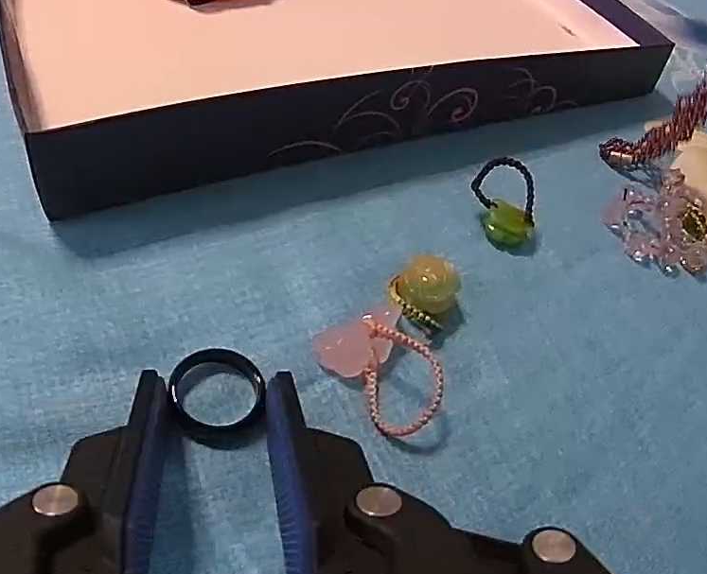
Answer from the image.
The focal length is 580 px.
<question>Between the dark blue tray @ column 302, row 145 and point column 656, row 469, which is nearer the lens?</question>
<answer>point column 656, row 469</answer>
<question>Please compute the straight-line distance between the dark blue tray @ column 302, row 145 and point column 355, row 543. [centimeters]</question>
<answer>13 centimeters</answer>
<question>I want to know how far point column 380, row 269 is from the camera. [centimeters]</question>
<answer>16 centimeters</answer>
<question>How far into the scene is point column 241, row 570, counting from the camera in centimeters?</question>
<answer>11 centimeters</answer>
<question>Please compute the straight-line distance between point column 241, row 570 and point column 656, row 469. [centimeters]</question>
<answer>11 centimeters</answer>
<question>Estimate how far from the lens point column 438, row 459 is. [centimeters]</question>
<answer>13 centimeters</answer>
